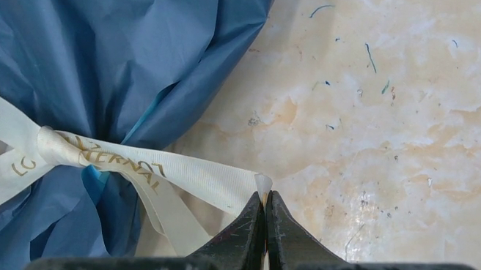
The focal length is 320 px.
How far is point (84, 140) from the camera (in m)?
0.178
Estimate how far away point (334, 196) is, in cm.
23.6
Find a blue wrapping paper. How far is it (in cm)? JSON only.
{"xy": [109, 53], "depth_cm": 19.2}
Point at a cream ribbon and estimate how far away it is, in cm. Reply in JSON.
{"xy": [224, 184], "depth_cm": 16.6}
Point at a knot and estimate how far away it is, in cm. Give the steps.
Location: (60, 153)
Edges: (37, 136), (77, 166)
Apparent size = √((77 - 37)² + (166 - 136)²) = 50 px
Actual size ≈ 2.8 cm
Depth = focal length × actual size / apparent size = 320 × 2.8 / 50 = 17.9 cm
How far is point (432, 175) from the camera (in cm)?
23.5
